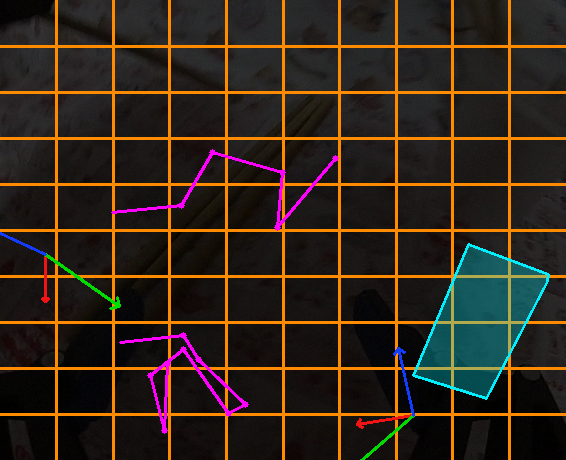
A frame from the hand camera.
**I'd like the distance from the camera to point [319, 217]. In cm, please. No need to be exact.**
About 18 centimetres.

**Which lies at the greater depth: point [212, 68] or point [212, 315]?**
Point [212, 68].

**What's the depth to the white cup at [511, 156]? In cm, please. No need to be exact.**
About 14 centimetres.

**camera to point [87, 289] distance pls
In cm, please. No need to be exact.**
About 14 centimetres.

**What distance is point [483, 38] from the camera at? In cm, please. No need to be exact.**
About 13 centimetres.

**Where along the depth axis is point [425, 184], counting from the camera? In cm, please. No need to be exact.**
About 20 centimetres.

